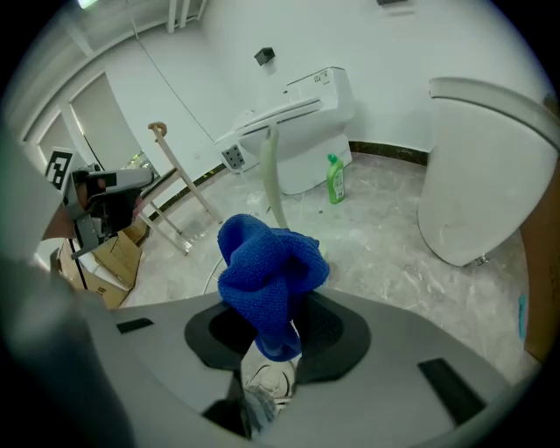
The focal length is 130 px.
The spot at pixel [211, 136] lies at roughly 1646mm from the camera.
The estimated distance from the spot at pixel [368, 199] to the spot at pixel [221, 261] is 768mm.
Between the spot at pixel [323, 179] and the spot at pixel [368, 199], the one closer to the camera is the spot at pixel [368, 199].
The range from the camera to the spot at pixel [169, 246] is 863mm.
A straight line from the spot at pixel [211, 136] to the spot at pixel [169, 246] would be 1691mm long.
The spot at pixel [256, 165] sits 1471mm from the camera.
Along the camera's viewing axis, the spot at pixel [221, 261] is 594mm out.
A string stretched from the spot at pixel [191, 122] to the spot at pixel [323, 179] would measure 2030mm.
